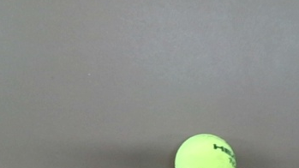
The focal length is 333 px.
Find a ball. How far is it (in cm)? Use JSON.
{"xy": [205, 164], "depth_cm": 33.8}
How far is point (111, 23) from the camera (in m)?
0.397
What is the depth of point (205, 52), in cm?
39.1
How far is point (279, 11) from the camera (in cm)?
38.2
